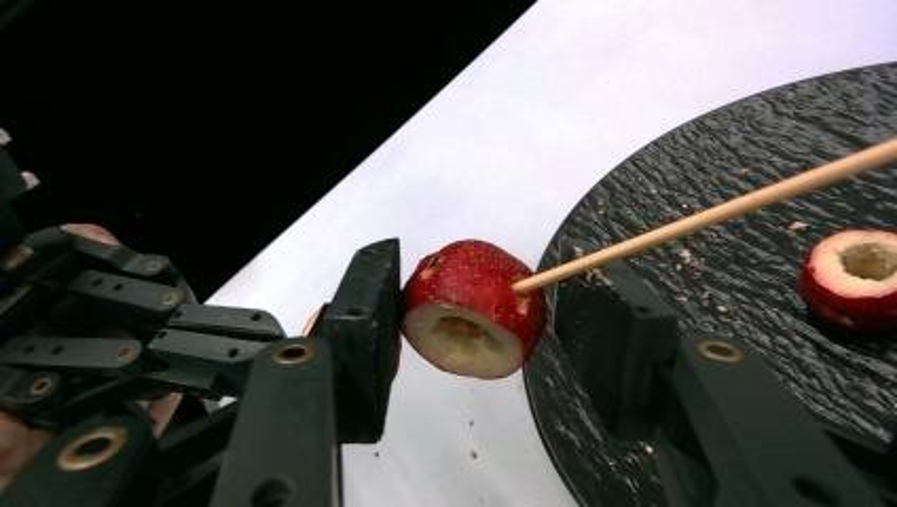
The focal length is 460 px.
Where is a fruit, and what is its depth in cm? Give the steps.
Pixel: (472, 322)
Edge pixels: (411, 278), (538, 342)
Size in pixels = √((538 - 411)² + (342 - 278)²) = 142 px
Real size ≈ 2.8 cm
Distance from the camera = focal length · real size / size in pixels = 460 · 2.8 / 142 = 9.1 cm
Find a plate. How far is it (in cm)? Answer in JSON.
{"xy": [724, 271], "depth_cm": 17.4}
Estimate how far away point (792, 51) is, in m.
0.246
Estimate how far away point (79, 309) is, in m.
0.164
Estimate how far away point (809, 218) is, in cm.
16.8
